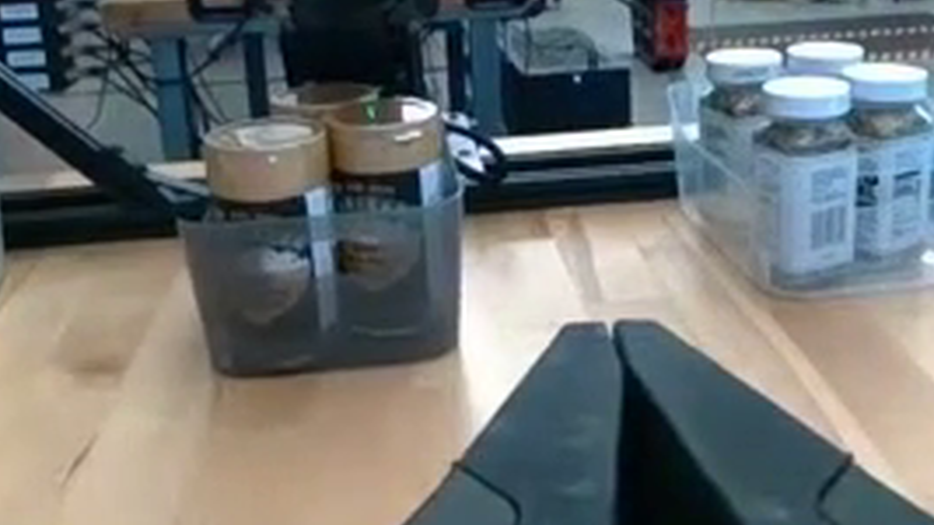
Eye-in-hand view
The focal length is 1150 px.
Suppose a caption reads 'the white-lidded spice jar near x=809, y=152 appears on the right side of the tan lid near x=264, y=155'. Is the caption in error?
no
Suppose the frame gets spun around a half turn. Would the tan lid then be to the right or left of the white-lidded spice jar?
right
